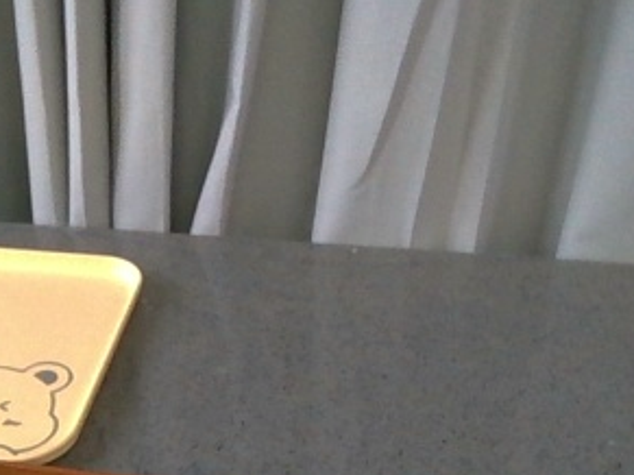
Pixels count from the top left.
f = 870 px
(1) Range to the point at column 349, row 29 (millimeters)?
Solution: 603 mm.
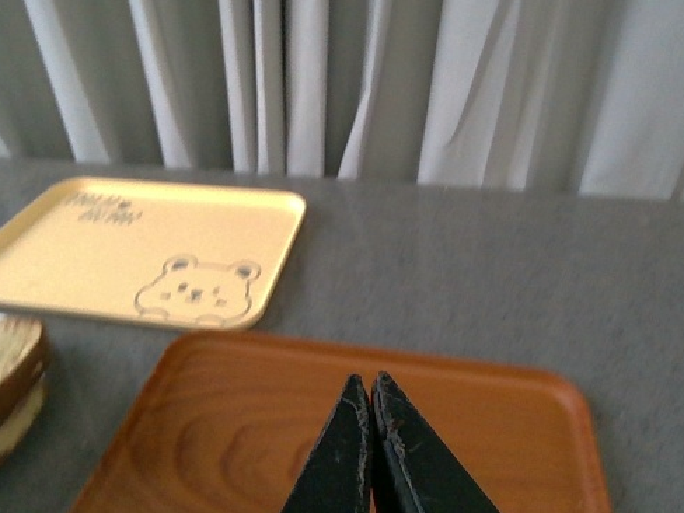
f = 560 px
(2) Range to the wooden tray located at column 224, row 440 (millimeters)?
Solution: 366 mm.
